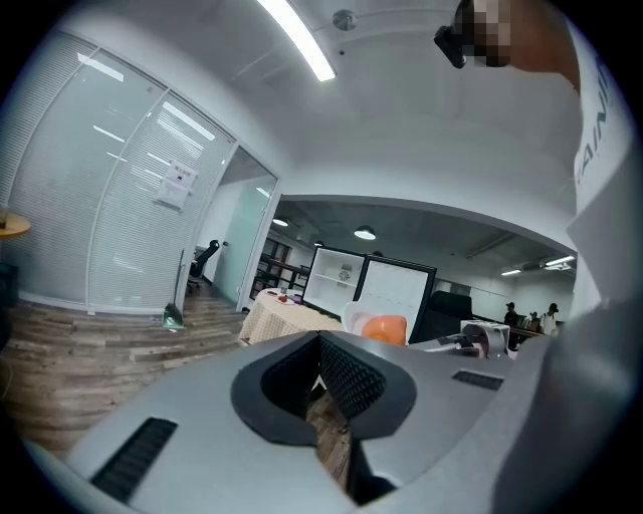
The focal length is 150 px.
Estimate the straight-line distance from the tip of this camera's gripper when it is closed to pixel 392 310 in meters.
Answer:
0.760

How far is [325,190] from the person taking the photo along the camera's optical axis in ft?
6.908

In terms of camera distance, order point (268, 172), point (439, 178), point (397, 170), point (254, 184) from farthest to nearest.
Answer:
point (254, 184) → point (268, 172) → point (397, 170) → point (439, 178)

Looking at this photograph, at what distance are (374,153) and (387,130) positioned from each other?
540 mm

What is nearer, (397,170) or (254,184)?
(397,170)

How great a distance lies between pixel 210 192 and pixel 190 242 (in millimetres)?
616

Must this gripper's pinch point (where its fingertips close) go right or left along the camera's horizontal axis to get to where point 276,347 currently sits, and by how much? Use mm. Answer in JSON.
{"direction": "left", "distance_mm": 32}

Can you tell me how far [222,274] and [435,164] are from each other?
3.643 metres

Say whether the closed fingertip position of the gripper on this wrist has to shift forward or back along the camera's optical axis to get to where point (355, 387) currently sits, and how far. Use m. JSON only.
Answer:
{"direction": "back", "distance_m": 0.044}

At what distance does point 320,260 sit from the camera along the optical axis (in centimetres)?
114.8

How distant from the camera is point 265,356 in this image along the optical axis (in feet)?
0.222

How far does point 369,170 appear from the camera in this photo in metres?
1.851

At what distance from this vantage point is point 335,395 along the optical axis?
8.0 centimetres

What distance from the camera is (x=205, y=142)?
3.952 ft

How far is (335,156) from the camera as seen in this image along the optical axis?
2165 millimetres

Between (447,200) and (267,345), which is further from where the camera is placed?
(447,200)

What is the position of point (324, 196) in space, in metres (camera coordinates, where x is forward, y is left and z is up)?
(2.142, -0.069, 0.906)

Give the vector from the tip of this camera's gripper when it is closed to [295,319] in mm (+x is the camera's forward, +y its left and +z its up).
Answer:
(656, 132, -277)

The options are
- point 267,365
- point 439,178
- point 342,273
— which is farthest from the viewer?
point 439,178

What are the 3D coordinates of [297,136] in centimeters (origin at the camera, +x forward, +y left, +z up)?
(232.4, 39.1, 222.8)

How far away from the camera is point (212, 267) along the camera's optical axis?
2633 mm

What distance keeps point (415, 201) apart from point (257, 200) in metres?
2.351

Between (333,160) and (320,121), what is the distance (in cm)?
98.4

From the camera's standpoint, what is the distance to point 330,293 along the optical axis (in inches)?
46.97

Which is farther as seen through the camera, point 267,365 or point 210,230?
point 210,230

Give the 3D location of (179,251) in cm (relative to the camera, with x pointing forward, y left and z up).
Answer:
(127.9, 149.1, 6.5)

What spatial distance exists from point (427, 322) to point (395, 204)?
1.400 metres
